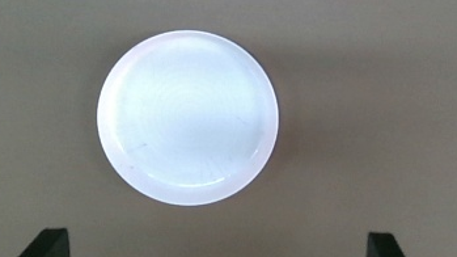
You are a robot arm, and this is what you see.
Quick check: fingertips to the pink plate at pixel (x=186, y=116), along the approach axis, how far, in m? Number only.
0.365
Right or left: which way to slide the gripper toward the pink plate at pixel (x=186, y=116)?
left
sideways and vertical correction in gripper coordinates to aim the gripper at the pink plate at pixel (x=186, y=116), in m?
left by 0.058, then down by 0.042
